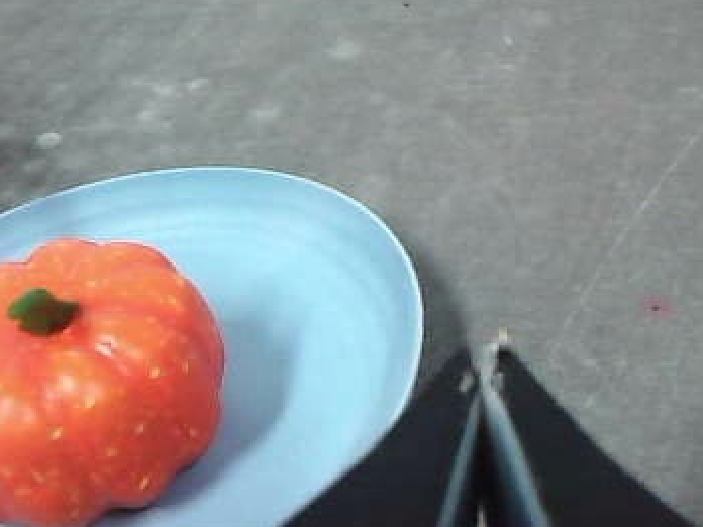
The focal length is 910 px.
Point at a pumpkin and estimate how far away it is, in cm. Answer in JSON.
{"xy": [55, 390], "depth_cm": 22.4}
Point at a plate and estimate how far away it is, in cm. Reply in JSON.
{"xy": [308, 283], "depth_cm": 31.8}
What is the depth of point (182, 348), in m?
0.240
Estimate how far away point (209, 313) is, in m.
0.264
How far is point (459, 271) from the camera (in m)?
0.322
